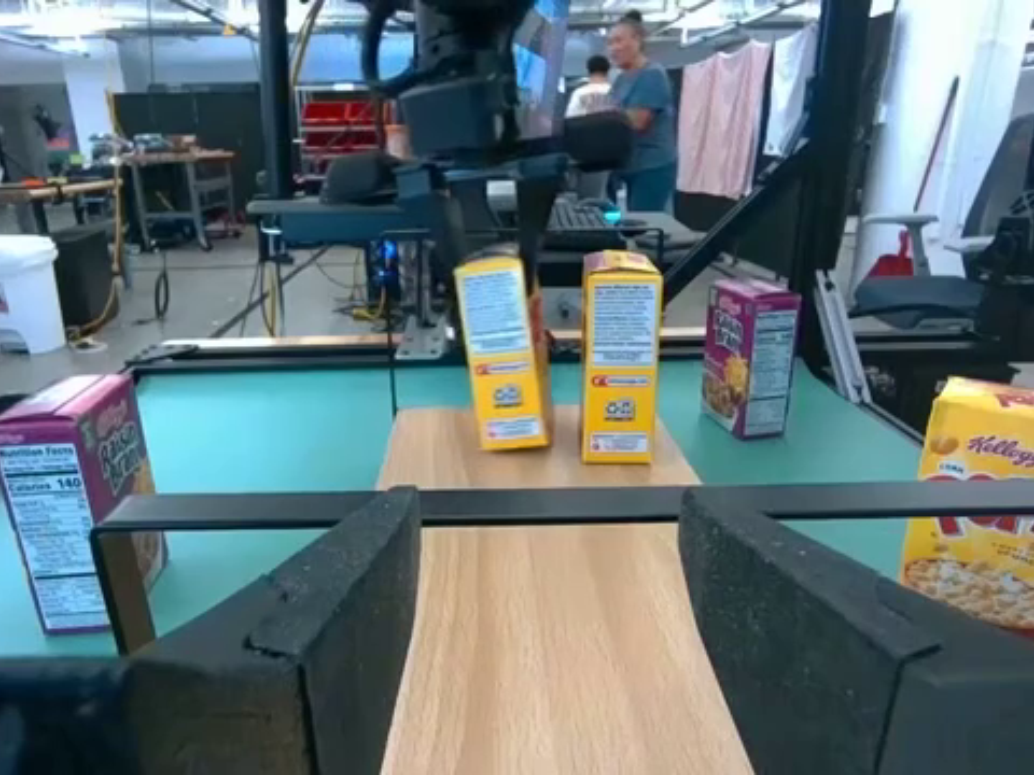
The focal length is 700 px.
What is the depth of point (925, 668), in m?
0.056
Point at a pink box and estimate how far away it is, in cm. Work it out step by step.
Pixel: (67, 448)
Edge pixels: (13, 524), (152, 485)
Size in the image = sqrt((152 - 13)^2 + (524 - 485)^2) = 144 px
Actual size ≈ 7.2 cm
Distance = focal length * actual size / size in the image = 700 * 7.2 / 144 = 35.0 cm
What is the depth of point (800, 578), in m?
0.073
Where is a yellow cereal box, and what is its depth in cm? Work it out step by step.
Pixel: (623, 283)
Edge pixels: (584, 355), (657, 357)
Size in the image = sqrt((657 - 584)^2 + (357 - 355)^2) = 73 px
Actual size ≈ 4.4 cm
Distance = focal length * actual size / size in the image = 700 * 4.4 / 73 = 42.2 cm
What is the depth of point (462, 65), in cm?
39.9
